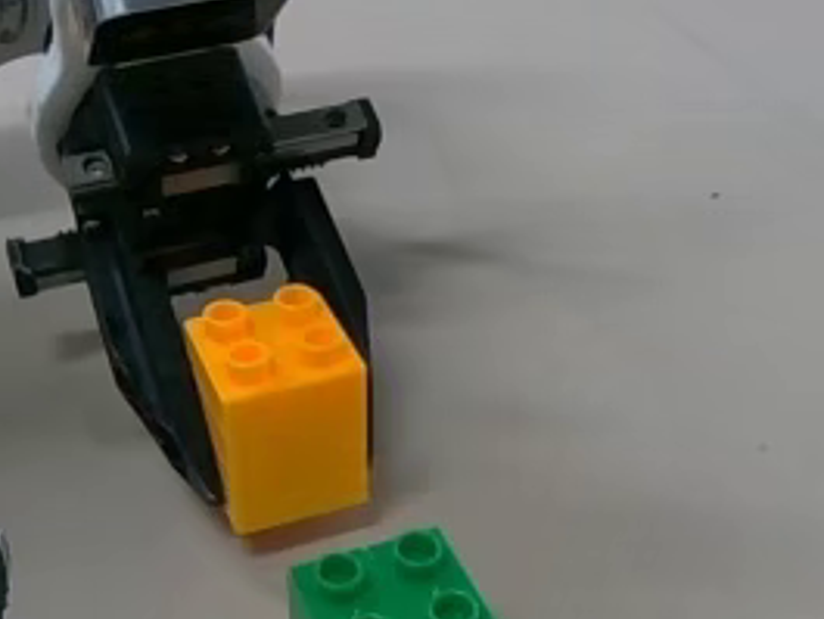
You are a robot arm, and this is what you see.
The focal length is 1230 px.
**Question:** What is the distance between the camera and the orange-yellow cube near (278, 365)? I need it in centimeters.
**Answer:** 25.4 cm.

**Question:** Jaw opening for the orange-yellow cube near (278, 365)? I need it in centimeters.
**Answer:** Roughly 3.3 cm.

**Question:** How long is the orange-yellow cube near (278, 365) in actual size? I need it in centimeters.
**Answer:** I make the orange-yellow cube near (278, 365) about 4.7 cm.

